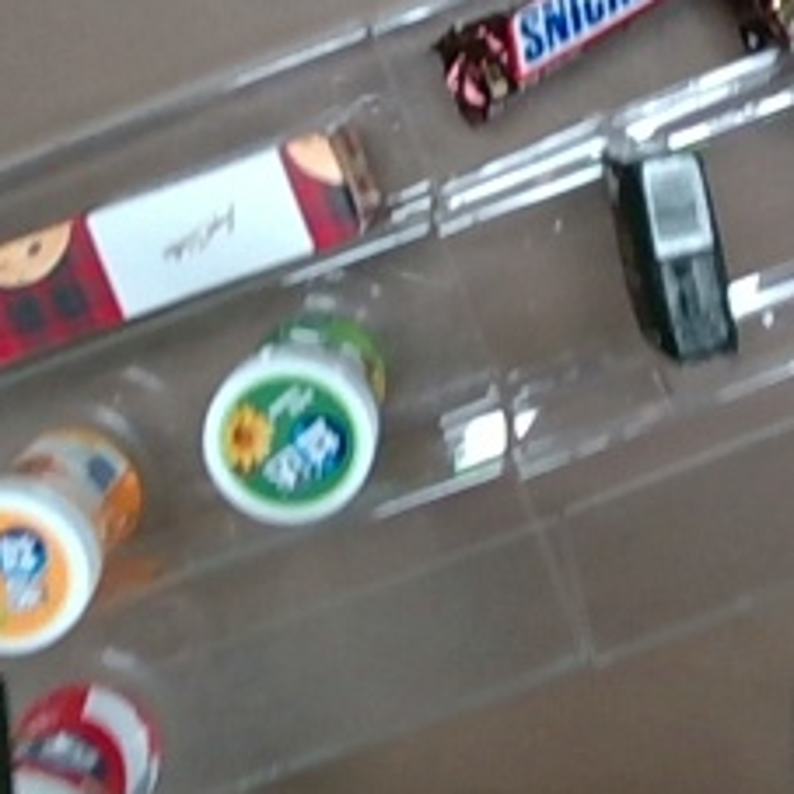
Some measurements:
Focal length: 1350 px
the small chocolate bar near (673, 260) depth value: 452 mm
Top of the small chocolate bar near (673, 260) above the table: 142 mm
